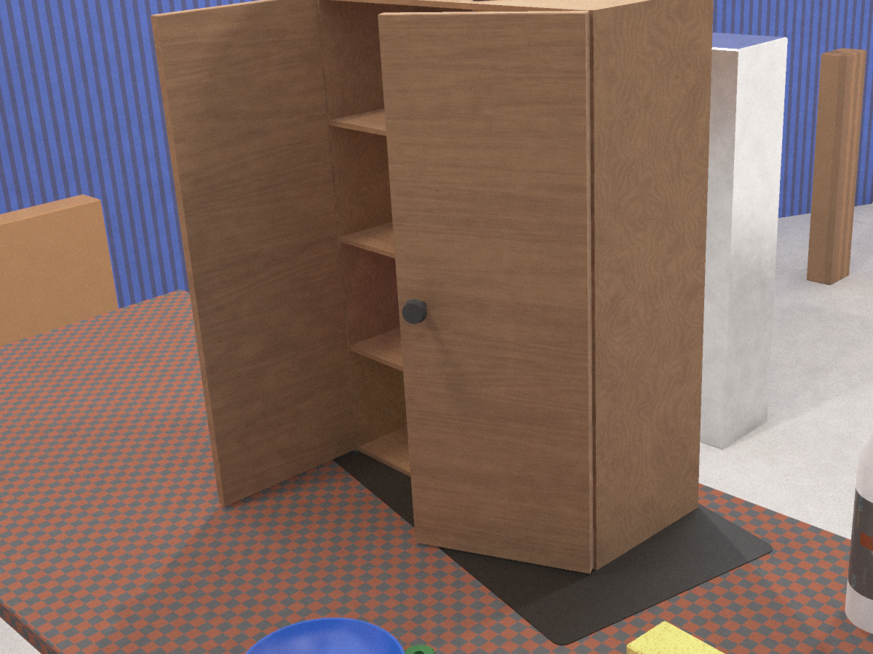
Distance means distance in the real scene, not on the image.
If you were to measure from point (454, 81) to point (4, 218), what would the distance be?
91.55 inches

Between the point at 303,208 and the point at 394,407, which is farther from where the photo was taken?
the point at 394,407

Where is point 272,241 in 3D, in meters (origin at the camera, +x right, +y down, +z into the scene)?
(-0.206, -0.107, 1.466)

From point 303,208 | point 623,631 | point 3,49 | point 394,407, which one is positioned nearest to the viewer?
point 623,631

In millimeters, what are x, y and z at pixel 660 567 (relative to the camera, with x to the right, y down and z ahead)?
(257, 275, 1338)

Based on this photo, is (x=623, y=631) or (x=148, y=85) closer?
(x=623, y=631)

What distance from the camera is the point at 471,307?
126.4cm

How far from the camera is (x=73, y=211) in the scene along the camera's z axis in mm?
3267

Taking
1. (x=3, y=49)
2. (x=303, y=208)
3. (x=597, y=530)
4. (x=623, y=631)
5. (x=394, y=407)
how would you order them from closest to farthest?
(x=623, y=631), (x=597, y=530), (x=303, y=208), (x=394, y=407), (x=3, y=49)

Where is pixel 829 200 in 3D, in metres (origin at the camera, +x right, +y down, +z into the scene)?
(1.504, -0.486, 4.472)

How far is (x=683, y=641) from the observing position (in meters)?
1.148

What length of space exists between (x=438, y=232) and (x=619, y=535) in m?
0.416

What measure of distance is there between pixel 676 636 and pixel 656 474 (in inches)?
10.17

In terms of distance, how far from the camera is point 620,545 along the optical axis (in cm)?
135.9

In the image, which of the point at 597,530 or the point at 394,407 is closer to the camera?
the point at 597,530

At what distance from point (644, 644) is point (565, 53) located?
58.1 centimetres

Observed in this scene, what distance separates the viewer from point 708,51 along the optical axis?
1247 mm

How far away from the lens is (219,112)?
1.372 metres

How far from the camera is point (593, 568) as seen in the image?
4.405 feet

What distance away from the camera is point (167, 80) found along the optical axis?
4.323 feet

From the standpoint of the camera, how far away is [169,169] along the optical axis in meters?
4.529

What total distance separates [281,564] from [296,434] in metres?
0.225

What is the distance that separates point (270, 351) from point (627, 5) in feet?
2.106
